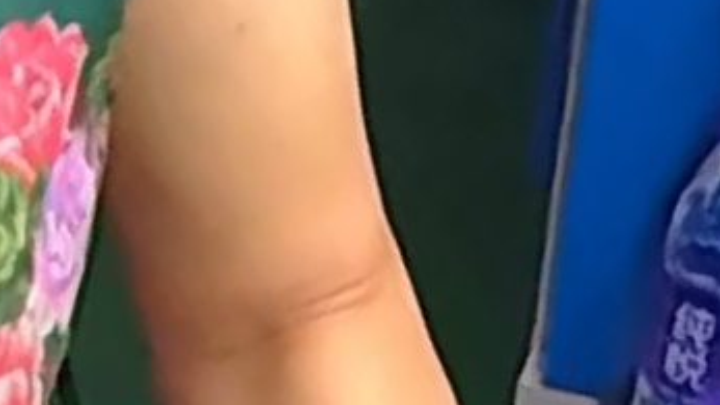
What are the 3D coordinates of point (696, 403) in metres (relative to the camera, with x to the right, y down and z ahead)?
(0.175, 0.105, 0.818)

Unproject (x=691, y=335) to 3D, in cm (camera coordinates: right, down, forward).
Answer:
(17.0, 6.8, 80.7)

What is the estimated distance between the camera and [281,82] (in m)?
0.346

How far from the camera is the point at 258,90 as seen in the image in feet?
1.127

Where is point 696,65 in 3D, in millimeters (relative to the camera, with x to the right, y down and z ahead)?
(170, -69, 793)

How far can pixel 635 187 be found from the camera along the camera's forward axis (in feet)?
2.807

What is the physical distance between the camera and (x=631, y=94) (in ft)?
2.763

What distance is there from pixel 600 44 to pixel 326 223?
494mm

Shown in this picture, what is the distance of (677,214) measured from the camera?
2.687 feet

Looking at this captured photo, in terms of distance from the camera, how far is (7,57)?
231 mm

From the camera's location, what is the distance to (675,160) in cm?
82.4

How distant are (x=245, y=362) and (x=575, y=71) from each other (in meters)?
0.510

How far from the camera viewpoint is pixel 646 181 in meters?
0.847

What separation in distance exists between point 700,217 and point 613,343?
12.6cm

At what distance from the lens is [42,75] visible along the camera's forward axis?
24.1cm
